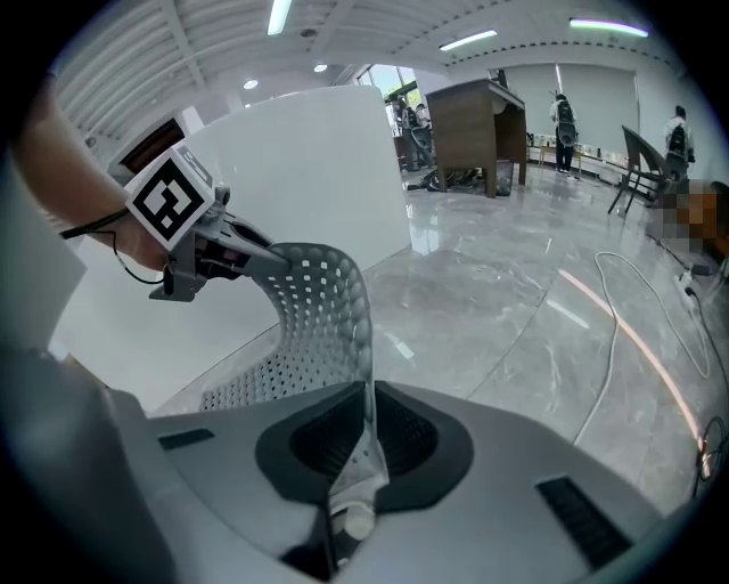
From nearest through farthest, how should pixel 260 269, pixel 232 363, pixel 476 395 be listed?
pixel 260 269, pixel 476 395, pixel 232 363

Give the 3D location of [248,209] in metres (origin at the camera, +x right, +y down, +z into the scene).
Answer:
(-0.292, -0.208, 0.344)

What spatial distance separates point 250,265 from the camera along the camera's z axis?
173 mm

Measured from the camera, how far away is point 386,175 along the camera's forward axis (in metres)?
0.484

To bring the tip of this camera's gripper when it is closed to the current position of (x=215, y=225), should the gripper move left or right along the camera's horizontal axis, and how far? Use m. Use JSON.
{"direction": "left", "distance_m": 0.153}

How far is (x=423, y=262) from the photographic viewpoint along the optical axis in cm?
55.5

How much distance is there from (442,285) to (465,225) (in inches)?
17.04

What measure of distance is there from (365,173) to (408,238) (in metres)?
0.297

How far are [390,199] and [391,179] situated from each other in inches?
2.52

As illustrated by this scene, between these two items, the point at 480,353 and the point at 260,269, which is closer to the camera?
the point at 260,269

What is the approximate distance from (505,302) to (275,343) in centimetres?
62.6

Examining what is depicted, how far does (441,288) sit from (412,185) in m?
1.349

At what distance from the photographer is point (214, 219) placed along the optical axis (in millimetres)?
138

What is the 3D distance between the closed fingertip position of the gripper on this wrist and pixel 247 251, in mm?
170

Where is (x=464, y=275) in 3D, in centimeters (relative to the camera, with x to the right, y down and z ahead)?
(27.6, -5.6, 45.9)

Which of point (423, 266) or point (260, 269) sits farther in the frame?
point (423, 266)

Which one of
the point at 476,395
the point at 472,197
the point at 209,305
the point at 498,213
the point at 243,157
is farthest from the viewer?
the point at 472,197

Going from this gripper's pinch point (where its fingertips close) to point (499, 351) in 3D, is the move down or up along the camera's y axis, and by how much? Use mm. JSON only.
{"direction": "down", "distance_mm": 59}

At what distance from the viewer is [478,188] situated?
3.548 ft

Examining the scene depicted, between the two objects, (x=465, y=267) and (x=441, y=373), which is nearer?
(x=441, y=373)

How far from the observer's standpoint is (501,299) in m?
0.363

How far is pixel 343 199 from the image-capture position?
1.497 ft

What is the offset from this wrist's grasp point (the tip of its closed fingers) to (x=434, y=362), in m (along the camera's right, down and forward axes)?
(0.134, 0.077, 0.202)

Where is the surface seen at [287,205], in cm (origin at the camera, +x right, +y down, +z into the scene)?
(-20.9, -22.9, 39.0)

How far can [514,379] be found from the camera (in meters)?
0.234

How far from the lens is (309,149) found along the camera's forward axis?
0.346 metres

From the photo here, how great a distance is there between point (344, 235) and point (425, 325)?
1.155 feet
